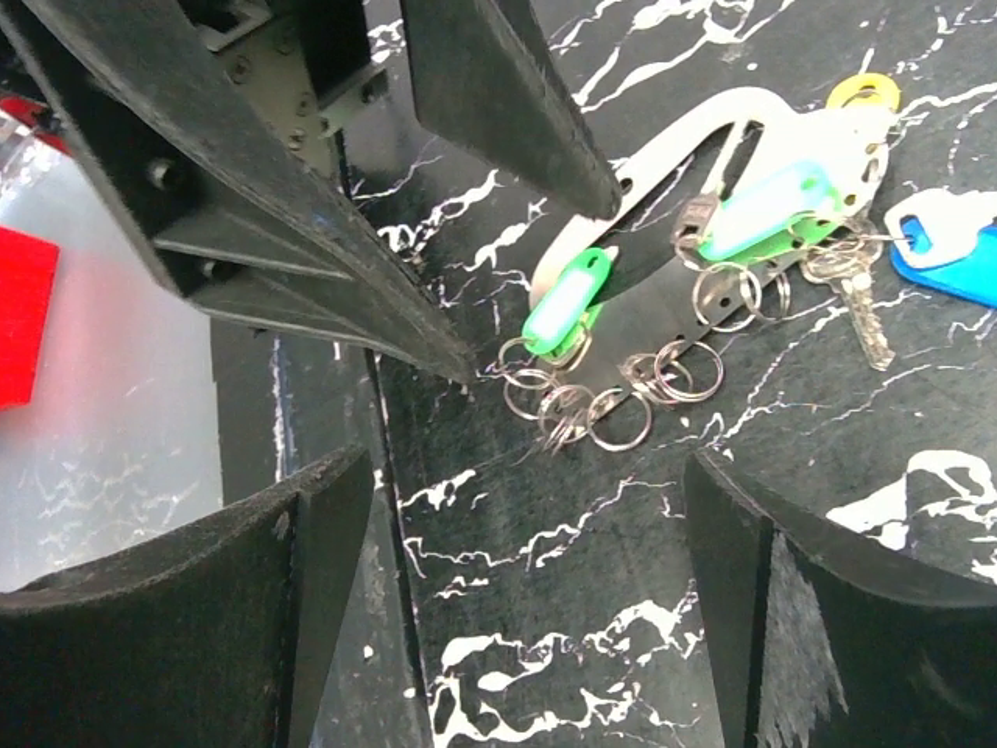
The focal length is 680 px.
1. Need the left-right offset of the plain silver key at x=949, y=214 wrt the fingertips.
Right by 0.125 m
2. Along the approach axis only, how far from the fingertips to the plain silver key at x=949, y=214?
Roughly 0.081 m
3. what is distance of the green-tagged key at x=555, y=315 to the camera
Roughly 0.265 m
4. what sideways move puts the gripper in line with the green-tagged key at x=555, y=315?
Right by 0.008 m
